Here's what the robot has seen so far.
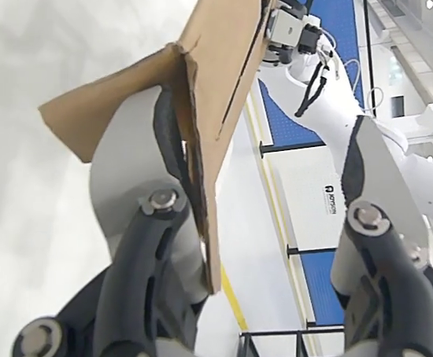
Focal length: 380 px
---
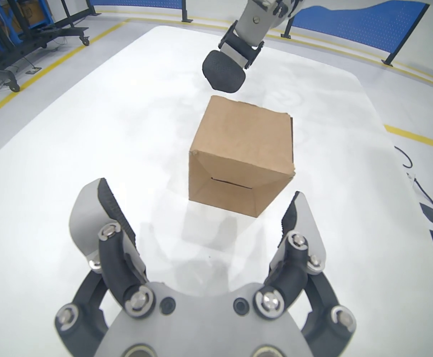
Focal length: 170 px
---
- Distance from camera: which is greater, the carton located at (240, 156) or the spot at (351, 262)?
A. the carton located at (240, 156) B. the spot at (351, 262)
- B.
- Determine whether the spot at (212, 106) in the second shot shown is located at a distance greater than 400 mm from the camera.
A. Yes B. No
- B.
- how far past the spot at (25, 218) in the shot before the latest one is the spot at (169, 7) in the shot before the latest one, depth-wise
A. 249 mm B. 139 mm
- A.
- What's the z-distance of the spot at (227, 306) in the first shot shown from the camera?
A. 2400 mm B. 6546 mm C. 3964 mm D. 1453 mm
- A.
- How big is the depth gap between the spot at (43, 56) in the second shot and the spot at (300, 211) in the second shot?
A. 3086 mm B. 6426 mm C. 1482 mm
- C.
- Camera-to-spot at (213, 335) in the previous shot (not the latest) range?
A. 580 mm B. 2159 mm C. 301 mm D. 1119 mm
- B.
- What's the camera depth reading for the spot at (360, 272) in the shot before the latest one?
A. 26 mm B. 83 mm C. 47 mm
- B.
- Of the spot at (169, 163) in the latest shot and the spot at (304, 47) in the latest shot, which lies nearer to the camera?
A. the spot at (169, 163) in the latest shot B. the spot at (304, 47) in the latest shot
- A.
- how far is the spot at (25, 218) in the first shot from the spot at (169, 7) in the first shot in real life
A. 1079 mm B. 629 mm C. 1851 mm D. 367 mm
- D.
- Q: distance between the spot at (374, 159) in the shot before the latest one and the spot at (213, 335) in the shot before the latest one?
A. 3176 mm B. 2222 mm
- B.
